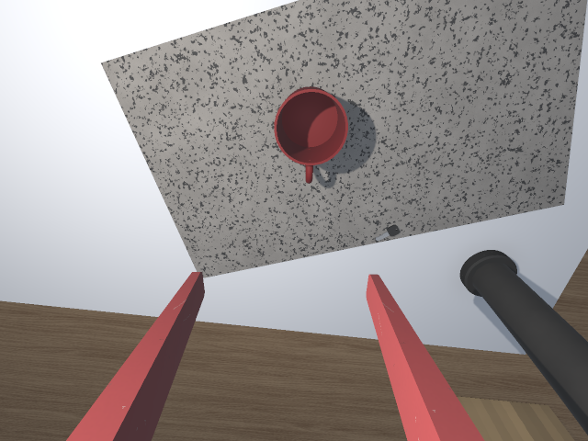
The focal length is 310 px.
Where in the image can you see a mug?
(310, 128)

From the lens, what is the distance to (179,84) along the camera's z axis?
0.449m

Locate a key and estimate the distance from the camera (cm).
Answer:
(390, 231), 53.6 cm

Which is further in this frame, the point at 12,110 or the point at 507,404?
the point at 507,404

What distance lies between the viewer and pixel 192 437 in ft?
6.348

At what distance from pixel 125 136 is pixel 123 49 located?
123mm

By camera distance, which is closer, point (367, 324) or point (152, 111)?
point (152, 111)

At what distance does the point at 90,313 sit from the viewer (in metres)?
1.529

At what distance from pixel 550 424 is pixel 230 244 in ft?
6.751

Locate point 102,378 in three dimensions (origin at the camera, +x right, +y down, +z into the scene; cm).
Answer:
(-107.1, 88.1, 172.6)

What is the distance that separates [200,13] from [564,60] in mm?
498

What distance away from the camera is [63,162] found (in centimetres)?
50.6

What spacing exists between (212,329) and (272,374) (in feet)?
1.403

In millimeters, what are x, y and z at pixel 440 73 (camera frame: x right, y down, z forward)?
(206, -206, 434)

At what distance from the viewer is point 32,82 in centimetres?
45.6

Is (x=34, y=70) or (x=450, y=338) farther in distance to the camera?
(x=450, y=338)

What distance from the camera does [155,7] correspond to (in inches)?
16.22

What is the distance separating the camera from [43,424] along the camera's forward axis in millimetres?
1921

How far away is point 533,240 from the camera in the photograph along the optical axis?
0.540 metres
